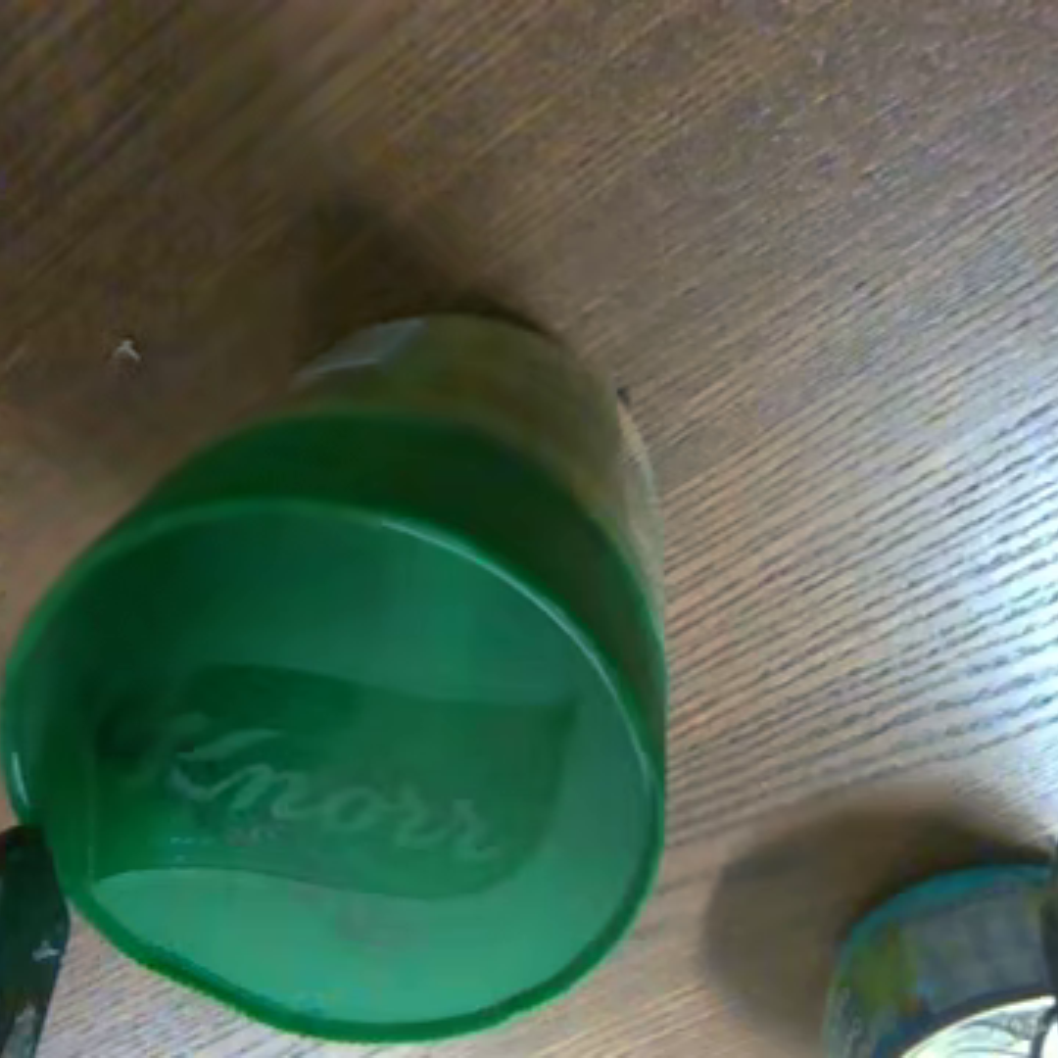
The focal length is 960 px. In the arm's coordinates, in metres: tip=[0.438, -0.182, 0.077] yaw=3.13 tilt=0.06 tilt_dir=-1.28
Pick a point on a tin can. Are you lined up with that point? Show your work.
Tin can: at (956, 956)
Where the gripper would land: (559, 876)
Error right in the image ≈ 0.074 m
Error up in the image ≈ -0.074 m
Image right, in the arm's axes = (cos(yaw), sin(yaw)) = (cos(3.13), sin(3.13)) = (-1.000, 0.012)
Image up, in the arm's axes = (-sin(yaw), cos(yaw)) = (-0.012, -1.000)
Move = error right × image right + error up × image up = 0.074 × (-1.000, 0.012) + (-0.074) × (-0.012, -1.000) = (-0.073, 0.075) m
Target = tip + move = (0.438, -0.182) + (-0.073, 0.075) = (0.365, -0.107) m
Length of the move = √((-0.073)² + 0.075²) = 0.105 m
Lined up (within 0.02 m)? 0.105 ≥ 0.02, so no
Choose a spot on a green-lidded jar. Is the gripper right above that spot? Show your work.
Green-lidded jar: at (351, 733)
Where the gripper would land: (559, 876)
Error right in the image ≈ -0.019 m
Error up in the image ≈ 0.018 m
Image right, in the arm's axes = (cos(yaw), sin(yaw)) = (cos(3.13), sin(3.13)) = (-1.000, 0.012)
Image up, in the arm's axes = (-sin(yaw), cos(yaw)) = (-0.012, -1.000)
Move = error right × image right + error up × image up = -0.019 × (-1.000, 0.012) + 0.018 × (-0.012, -1.000) = (0.019, -0.018) m
Target = tip + move = (0.438, -0.182) + (0.019, -0.018) = (0.457, -0.200) m
Length of the move = √(0.019² + (-0.018)²) = 0.026 m
Lined up (within 0.02 m)? 0.026 ≥ 0.02, so no
